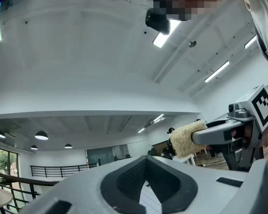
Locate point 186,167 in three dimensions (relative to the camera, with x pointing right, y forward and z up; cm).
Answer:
(5.1, 5.6, -6.0)

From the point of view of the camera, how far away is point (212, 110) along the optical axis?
2907 mm

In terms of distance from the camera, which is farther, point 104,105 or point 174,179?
point 104,105

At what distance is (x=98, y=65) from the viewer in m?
2.146

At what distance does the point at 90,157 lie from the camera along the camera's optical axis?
461.5 centimetres

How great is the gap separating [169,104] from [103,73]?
2.138 meters

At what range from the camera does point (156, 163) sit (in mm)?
74

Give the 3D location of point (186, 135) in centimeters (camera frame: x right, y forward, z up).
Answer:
(11.1, 14.1, -5.8)

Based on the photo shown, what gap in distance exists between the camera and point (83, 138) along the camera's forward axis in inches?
189.05

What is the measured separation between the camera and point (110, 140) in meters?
5.555

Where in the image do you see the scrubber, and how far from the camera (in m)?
(186, 137), 0.139 m

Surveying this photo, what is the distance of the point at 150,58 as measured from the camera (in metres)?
2.300

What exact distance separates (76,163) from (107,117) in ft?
12.388

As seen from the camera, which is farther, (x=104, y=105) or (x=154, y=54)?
(x=154, y=54)

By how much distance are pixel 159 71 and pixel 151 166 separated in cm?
308.9

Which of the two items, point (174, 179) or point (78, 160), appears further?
point (78, 160)

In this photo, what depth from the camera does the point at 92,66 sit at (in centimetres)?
204.1

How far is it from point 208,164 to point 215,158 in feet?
1.549
